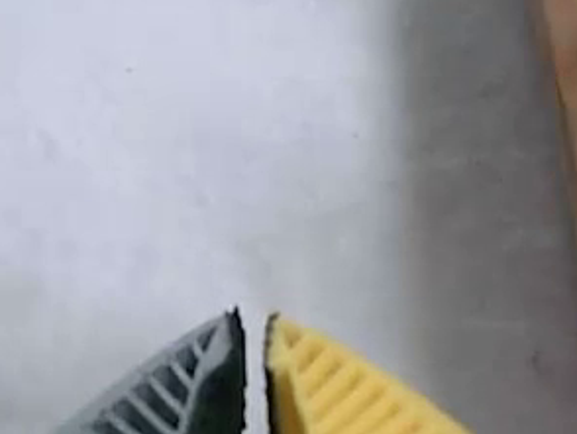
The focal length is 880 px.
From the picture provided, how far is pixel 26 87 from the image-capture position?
9.10 inches

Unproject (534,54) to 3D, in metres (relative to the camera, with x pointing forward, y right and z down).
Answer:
(0.199, 0.056, -0.037)

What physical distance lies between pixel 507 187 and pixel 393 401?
0.09m

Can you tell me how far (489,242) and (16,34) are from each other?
0.456 feet

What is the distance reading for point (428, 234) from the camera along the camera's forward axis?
189 millimetres

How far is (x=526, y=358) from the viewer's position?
0.17 meters

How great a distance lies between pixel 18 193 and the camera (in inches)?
8.62

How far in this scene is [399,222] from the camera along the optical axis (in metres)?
0.19

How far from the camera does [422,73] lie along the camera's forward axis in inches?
8.04

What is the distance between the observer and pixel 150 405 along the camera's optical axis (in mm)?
113

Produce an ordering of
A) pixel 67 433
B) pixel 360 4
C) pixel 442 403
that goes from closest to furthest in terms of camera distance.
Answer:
1. pixel 67 433
2. pixel 442 403
3. pixel 360 4

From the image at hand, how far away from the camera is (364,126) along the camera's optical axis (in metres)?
0.20

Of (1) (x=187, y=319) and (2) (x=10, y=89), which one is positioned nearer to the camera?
(1) (x=187, y=319)

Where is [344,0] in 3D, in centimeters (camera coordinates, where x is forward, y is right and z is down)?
(21.7, 1.4, -5.4)

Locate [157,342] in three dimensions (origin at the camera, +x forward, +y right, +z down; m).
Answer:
(0.194, -0.028, 0.027)

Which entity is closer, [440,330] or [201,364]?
[201,364]

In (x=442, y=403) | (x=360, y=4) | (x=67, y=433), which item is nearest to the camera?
(x=67, y=433)

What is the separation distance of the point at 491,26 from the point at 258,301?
0.275ft

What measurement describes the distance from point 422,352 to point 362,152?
0.05 m

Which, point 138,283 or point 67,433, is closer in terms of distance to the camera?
point 67,433

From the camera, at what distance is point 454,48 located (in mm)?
205

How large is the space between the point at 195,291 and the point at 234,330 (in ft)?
0.22

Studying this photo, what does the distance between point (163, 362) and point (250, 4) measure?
0.13 meters
